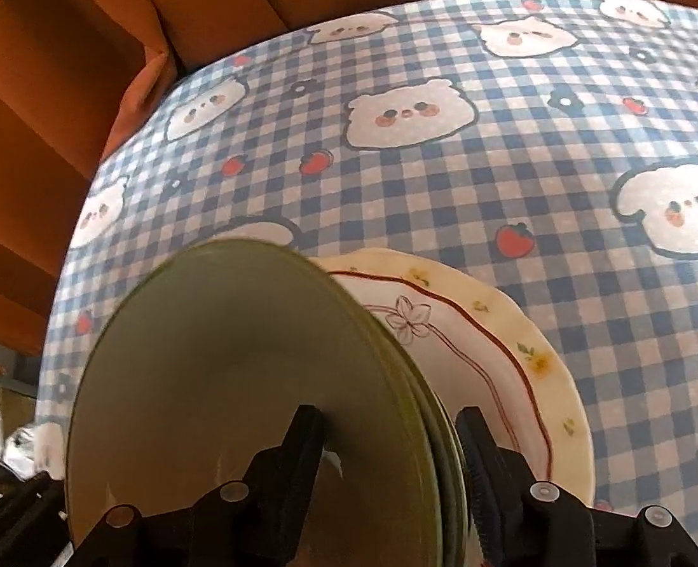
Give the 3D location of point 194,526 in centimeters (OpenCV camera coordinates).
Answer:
(-3.2, 4.6, 6.2)

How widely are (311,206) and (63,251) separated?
612 mm

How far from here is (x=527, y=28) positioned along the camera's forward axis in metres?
0.303

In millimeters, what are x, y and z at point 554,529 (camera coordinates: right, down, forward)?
(37, 45, 54)

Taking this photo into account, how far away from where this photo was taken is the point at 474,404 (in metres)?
0.142

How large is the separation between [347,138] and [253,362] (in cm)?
22.3

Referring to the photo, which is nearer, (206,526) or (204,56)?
(206,526)

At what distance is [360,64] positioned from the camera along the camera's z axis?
0.331m

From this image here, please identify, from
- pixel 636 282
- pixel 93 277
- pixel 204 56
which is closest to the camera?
pixel 636 282

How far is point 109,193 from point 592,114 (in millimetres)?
468

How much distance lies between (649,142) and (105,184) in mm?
529

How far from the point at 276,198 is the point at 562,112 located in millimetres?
225

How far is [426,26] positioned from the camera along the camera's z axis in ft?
1.106

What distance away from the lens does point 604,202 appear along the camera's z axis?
0.206 m

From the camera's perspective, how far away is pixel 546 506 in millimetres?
60

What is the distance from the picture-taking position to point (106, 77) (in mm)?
415

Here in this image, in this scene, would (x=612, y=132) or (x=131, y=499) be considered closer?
(x=131, y=499)

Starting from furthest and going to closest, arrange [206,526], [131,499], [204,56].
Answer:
[204,56]
[131,499]
[206,526]

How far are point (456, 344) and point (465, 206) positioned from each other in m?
0.114

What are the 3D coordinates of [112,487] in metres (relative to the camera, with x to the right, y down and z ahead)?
(-0.083, 0.066, 0.102)

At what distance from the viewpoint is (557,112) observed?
9.73 inches

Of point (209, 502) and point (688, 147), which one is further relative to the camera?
point (688, 147)

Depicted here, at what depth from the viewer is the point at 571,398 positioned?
133 millimetres
